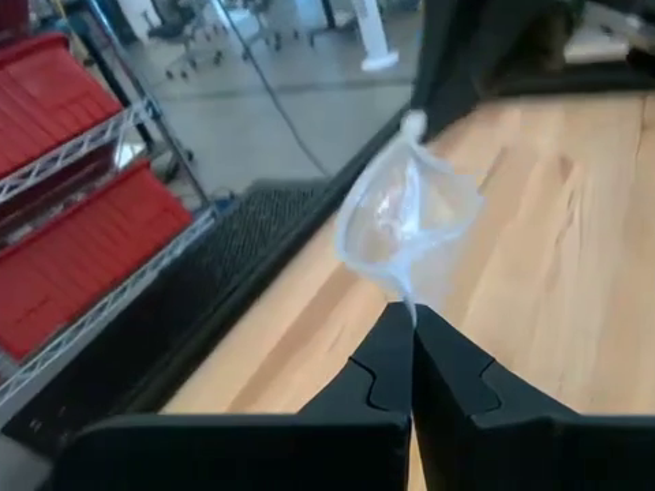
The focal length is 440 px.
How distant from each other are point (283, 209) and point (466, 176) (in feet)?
1.453

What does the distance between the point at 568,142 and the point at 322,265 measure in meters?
0.285

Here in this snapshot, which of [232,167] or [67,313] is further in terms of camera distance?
[232,167]

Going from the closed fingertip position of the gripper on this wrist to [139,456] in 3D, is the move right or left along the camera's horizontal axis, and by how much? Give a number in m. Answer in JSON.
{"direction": "left", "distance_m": 0.036}

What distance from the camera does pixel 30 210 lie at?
3.594ft

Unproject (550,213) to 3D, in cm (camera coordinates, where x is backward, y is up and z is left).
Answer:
(-36.5, 2.8, -19.3)

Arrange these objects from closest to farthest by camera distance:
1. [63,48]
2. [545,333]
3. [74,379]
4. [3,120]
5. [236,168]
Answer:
[545,333] → [74,379] → [3,120] → [63,48] → [236,168]

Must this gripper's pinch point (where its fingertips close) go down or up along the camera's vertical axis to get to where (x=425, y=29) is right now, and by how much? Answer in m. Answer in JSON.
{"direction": "up", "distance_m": 0.120}

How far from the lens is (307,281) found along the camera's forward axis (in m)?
0.404

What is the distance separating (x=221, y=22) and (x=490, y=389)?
594.7 centimetres

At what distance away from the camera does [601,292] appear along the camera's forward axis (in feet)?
0.940

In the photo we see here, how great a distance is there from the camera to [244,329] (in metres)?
0.380

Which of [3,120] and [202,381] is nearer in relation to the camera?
[202,381]

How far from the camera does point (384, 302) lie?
0.351m

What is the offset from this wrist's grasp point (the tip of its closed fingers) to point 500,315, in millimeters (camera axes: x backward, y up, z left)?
(-193, -29, -101)

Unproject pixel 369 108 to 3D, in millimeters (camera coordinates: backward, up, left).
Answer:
(-2784, 865, -269)

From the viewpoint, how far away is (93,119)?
1.052 m

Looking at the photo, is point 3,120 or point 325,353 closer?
point 325,353

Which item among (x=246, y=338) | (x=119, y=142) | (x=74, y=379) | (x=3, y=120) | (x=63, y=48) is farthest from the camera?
(x=119, y=142)

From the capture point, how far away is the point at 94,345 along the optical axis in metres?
0.690

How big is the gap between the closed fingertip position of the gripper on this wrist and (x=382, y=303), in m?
0.245

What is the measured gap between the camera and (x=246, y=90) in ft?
13.024

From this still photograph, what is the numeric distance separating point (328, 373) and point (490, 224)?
0.192 meters

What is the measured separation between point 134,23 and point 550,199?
19.913 ft

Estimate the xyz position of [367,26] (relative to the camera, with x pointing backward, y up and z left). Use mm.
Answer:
(-3301, 1641, -308)

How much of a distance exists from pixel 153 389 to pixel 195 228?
982 millimetres

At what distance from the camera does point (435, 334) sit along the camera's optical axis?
8.4 cm
